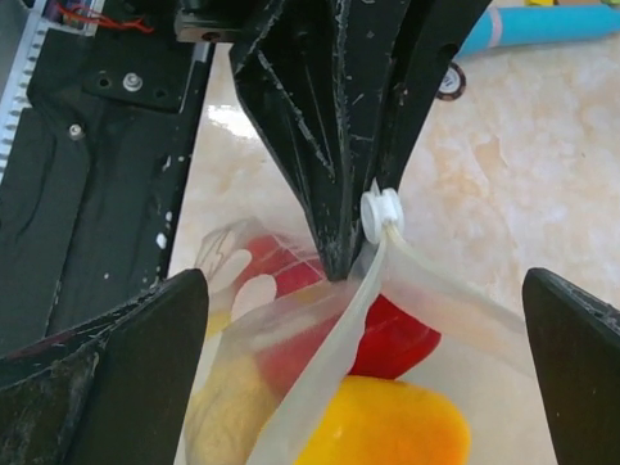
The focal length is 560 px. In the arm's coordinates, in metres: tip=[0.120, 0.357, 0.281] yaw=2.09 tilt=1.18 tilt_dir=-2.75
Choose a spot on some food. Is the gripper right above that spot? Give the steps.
Food: pixel (381, 460)
Spot straight below the gripper: (260, 340)
Error right in the picture ≈ 0.038 m
Error up in the picture ≈ -0.060 m
Picture right, in the arm's axes = (cos(yaw), sin(yaw)) = (cos(2.09), sin(2.09)) = (-0.496, 0.868)
Picture up, in the arm's axes = (-sin(yaw), cos(yaw)) = (-0.868, -0.496)
Move = error right × picture right + error up × picture up = 0.038 × (-0.496, 0.868) + (-0.060) × (-0.868, -0.496) = (0.033, 0.063) m
Goal = tip + move = (0.120, 0.357) + (0.033, 0.063) = (0.153, 0.420) m
Distance to move = √(0.033² + 0.063²) = 0.071 m
Lined up (within 0.02 m)? 0.071 ≥ 0.02, so no
